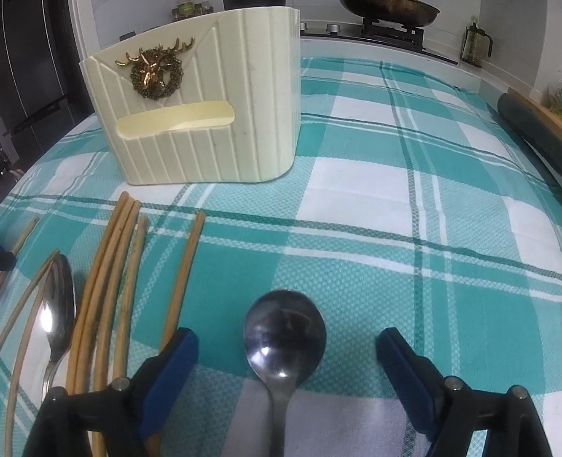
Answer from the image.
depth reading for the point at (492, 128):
292 millimetres
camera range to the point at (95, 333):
109 millimetres
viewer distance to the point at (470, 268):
128 millimetres
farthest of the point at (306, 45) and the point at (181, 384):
The point at (306, 45)
